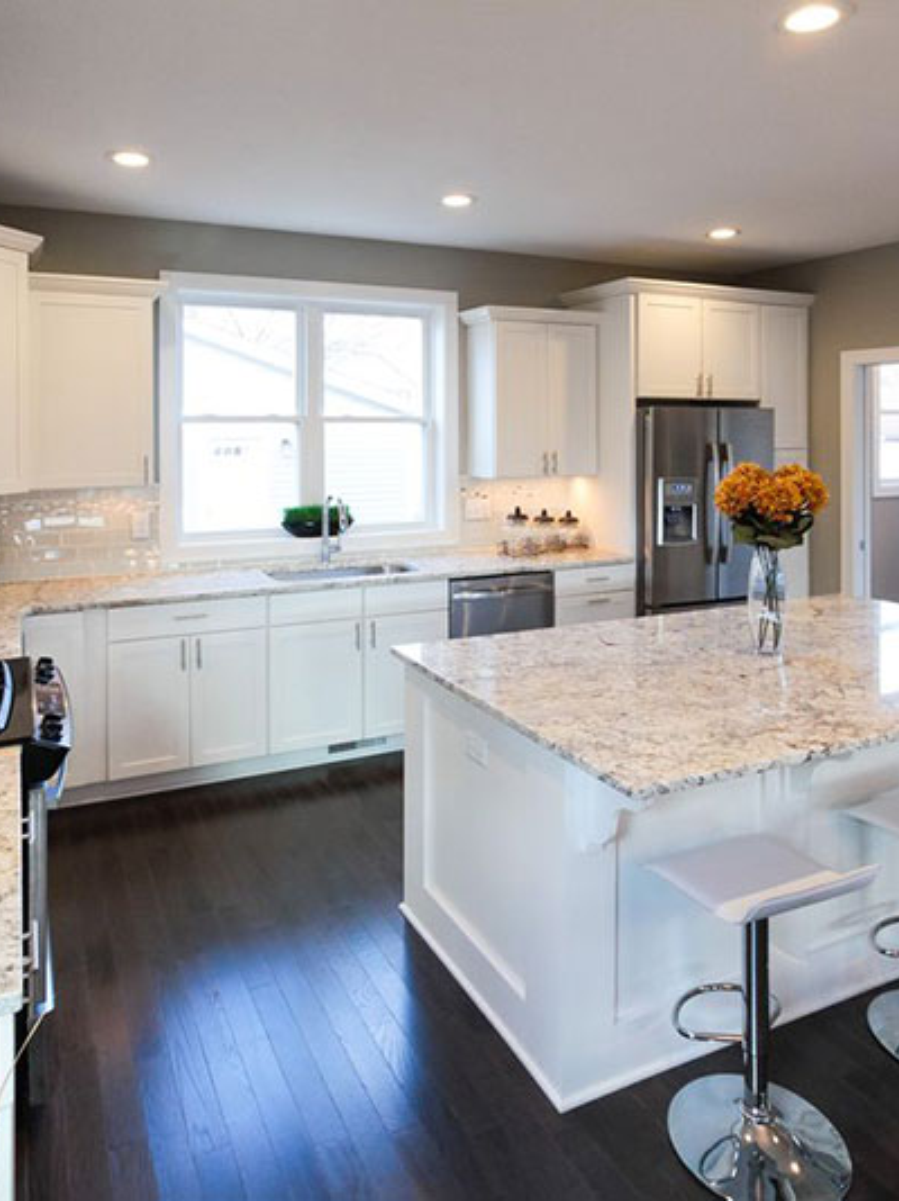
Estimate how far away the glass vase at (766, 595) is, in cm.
297.5
